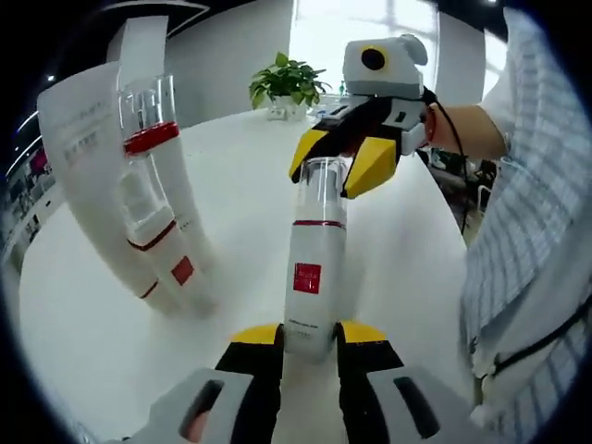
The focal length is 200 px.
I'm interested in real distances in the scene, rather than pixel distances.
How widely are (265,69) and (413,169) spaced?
3.242 ft

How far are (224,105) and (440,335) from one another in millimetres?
2986

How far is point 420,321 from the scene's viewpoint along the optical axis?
0.14 m

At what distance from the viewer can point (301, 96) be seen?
0.77m

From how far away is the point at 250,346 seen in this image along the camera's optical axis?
7.9 cm

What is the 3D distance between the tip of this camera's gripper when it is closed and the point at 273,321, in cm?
3.0

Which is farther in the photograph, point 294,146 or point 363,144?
point 294,146

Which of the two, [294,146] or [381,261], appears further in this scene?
[294,146]

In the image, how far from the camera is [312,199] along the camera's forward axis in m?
0.11

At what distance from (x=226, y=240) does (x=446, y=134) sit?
0.986 feet

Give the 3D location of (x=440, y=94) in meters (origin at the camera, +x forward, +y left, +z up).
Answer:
(1.284, -1.447, 1.479)

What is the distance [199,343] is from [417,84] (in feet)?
0.91

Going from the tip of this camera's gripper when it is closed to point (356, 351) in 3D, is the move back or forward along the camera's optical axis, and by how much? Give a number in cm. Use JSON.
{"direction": "back", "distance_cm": 5.2}

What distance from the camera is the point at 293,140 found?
0.52 m

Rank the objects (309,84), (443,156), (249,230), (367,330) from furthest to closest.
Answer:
(443,156) → (309,84) → (249,230) → (367,330)

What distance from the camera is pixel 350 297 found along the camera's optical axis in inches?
6.20

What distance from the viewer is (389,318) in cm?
14.1

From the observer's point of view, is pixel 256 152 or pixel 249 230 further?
pixel 256 152

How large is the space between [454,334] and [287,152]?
45.8 cm

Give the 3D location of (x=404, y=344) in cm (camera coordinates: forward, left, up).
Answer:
(12.2, -8.0, -8.8)

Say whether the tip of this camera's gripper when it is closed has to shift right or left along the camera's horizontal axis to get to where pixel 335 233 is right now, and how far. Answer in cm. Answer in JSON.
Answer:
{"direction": "right", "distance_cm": 2.0}

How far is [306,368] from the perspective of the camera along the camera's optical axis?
111 mm

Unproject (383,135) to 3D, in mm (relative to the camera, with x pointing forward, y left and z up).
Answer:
(116, -55, 69)

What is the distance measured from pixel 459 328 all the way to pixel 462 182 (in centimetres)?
154.7

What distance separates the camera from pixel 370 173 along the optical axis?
106 millimetres

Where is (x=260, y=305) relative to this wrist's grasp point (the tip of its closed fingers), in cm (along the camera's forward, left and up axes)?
(2.3, 3.3, -0.7)

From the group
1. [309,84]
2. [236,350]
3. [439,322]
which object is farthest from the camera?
[309,84]
